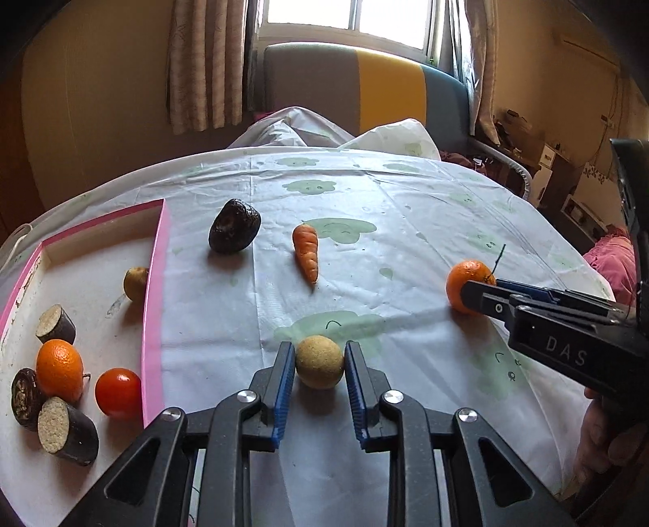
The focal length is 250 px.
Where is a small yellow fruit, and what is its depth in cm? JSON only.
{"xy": [319, 355], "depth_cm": 11.1}
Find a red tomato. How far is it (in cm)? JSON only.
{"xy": [118, 392], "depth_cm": 8.3}
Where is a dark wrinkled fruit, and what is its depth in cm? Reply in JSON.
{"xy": [235, 227], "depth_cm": 18.8}
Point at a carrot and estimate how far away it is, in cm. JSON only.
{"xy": [305, 236], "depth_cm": 19.4}
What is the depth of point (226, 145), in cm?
93.6
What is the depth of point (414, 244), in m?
0.228
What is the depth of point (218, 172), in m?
0.317
